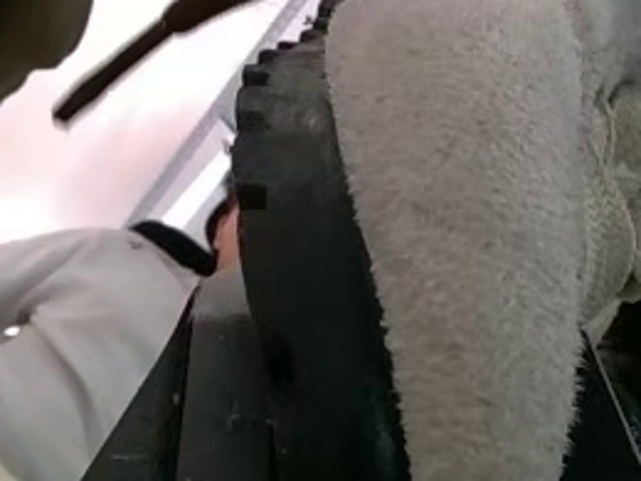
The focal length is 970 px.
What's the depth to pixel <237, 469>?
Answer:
about 6.2 cm
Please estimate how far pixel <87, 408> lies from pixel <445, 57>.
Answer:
about 104.1 cm
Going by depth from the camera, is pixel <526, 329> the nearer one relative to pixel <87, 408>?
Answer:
yep
